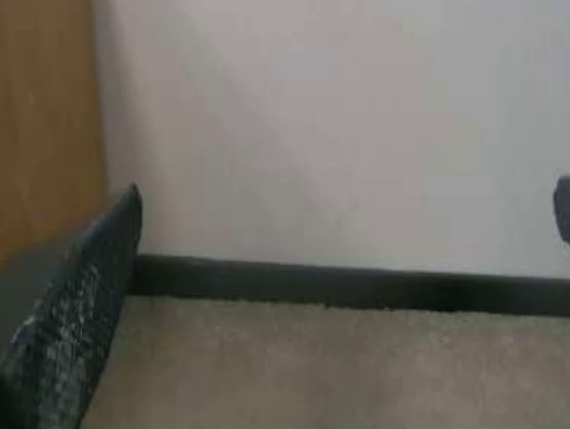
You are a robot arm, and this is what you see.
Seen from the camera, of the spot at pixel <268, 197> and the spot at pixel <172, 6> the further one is the spot at pixel <268, 197>.
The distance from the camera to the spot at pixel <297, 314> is 77 centimeters.
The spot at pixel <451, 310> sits 80 centimeters from the camera.
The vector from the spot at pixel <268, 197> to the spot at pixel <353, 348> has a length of 21 centimeters.
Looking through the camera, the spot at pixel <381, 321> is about 77 centimeters away.
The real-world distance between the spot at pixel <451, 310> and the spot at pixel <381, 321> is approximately 12 centimeters.
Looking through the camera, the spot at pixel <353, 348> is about 73 centimeters away.
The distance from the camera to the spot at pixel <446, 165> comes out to 71 centimeters.
